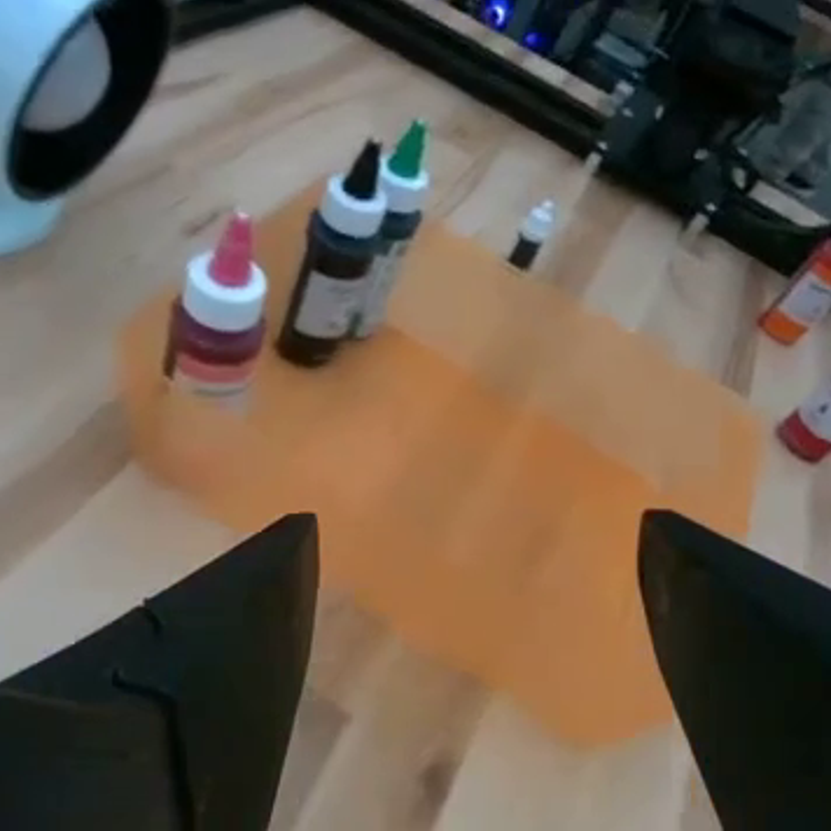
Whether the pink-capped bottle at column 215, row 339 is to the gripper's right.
No
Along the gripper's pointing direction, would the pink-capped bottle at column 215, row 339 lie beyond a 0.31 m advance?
No
